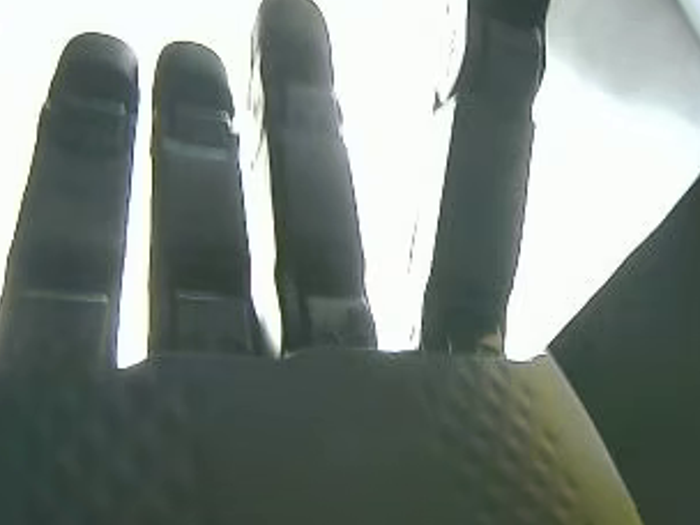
> Give me the direct distance from pixel (602,199) to pixel (592,196). Give it in cm.
1.1 centimetres.
> Does pixel (682,282) fall at a range of less than 44 centimetres from the camera?
Options: No | Yes
No
> I'm trying to figure out if pixel (636,10) or pixel (376,58) is closer to the camera. Which?
Options: pixel (376,58) | pixel (636,10)
pixel (376,58)
> Tell me the distance from the viewpoint to pixel (417,10).
Options: 62.9 centimetres | 21.6 centimetres | 44.1 centimetres | 30.9 centimetres
44.1 centimetres
